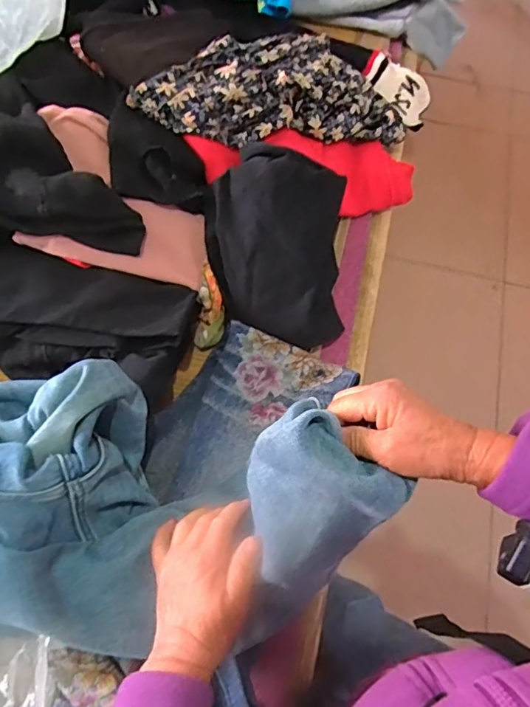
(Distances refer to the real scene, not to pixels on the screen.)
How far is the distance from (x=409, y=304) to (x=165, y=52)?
101.9 cm

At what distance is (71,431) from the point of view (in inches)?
17.41

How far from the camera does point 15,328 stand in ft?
1.938

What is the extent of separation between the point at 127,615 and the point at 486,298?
1.340m

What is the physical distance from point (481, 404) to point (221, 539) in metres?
1.233

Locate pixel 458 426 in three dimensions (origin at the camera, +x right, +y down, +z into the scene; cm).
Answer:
(13.5, 5.1, 35.5)

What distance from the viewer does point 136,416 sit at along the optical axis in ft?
1.666

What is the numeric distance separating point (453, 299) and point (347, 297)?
906mm

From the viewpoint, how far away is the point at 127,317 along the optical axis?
0.579 metres

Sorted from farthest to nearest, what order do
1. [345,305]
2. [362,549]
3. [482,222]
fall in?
1. [482,222]
2. [362,549]
3. [345,305]

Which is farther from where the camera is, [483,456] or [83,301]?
[83,301]

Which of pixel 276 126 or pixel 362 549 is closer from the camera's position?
pixel 276 126

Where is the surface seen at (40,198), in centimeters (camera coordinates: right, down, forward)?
(-25.0, -17.2, 56.7)

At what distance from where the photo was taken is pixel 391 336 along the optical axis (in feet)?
5.101

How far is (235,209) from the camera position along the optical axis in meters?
0.619

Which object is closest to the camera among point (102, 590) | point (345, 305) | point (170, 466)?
point (102, 590)

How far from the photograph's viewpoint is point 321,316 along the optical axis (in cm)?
63.5

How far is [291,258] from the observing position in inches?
23.88

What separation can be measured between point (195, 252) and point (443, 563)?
3.334 feet

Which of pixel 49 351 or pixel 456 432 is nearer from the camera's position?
pixel 456 432

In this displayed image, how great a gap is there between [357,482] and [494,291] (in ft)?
4.316

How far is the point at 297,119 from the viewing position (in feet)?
2.405

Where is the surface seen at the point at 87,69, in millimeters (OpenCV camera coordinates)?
(-278, -444, 797)
